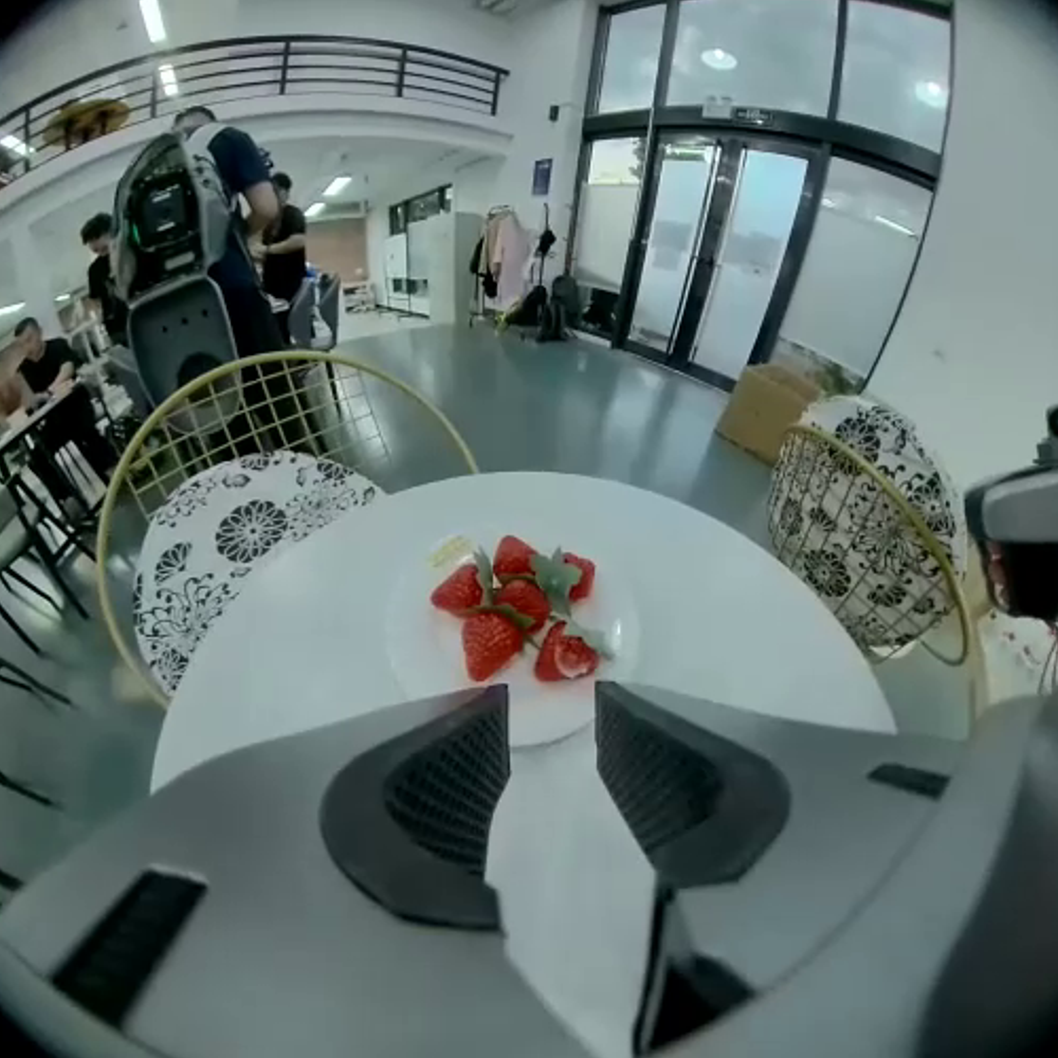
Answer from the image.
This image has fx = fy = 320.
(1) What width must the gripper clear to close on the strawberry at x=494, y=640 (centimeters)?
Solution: Best guess: 3.0 centimeters.
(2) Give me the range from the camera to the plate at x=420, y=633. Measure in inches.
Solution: Around 6.9 inches.
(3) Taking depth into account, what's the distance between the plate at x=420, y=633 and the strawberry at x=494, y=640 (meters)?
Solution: The distance is about 0.051 meters.
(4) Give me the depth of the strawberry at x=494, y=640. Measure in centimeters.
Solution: Its depth is about 15.6 centimeters.
